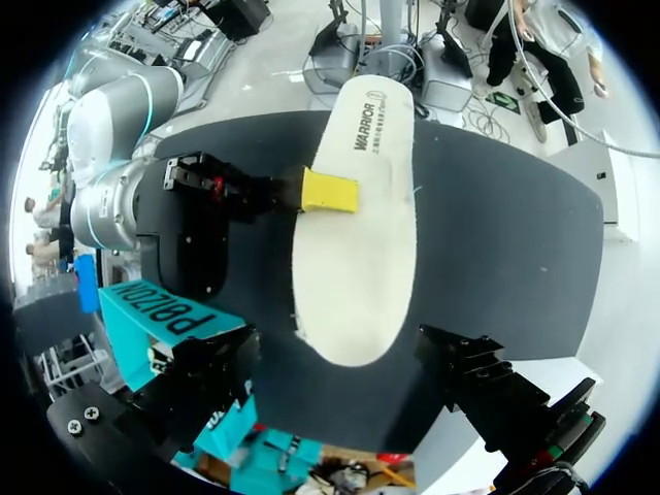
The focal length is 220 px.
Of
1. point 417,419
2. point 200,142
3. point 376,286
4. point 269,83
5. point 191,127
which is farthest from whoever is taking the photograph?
point 191,127

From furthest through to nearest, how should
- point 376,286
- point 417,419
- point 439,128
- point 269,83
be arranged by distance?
point 269,83 > point 417,419 > point 439,128 > point 376,286

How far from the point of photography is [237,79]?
1.104 m

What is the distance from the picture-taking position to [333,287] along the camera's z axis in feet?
0.471

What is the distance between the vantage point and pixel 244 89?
43.27 inches

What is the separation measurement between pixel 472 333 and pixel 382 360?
0.528ft

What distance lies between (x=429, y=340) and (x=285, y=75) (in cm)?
158.7

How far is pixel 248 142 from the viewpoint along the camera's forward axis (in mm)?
342

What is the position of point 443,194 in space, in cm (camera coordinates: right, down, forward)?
(16.1, -8.9, 29.1)

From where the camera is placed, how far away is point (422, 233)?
0.991 feet

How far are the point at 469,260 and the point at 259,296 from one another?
13.79 inches

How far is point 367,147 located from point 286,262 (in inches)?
9.49

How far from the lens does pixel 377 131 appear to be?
14.7 centimetres

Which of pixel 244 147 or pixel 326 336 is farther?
pixel 244 147

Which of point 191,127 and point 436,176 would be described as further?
point 191,127

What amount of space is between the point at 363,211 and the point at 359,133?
2.48 inches

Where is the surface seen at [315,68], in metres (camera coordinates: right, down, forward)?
(-0.098, -0.833, 0.715)

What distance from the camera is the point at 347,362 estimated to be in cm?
13.7

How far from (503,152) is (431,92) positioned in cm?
75.1

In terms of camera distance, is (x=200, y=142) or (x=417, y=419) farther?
(x=200, y=142)

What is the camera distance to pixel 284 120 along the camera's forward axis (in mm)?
327

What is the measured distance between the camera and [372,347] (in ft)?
0.450

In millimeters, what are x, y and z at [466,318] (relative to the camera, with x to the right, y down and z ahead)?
(209, 104, 296)
